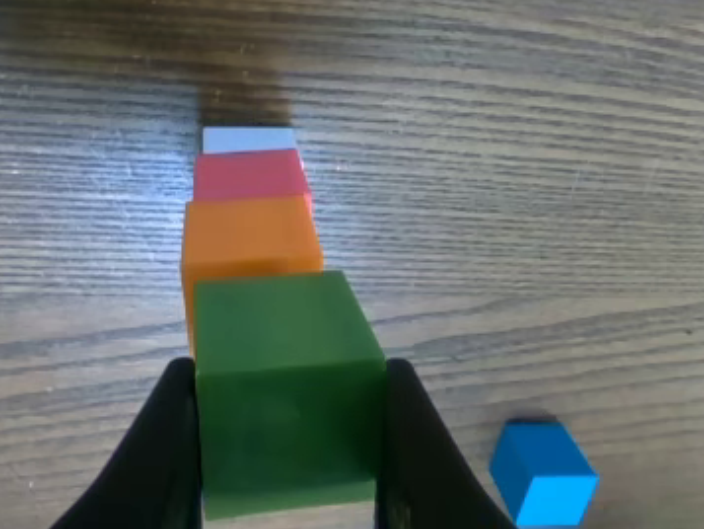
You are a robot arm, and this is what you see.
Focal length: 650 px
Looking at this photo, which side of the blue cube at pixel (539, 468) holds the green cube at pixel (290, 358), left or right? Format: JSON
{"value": "left"}
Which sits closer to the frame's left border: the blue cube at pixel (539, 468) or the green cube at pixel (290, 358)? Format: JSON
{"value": "the green cube"}
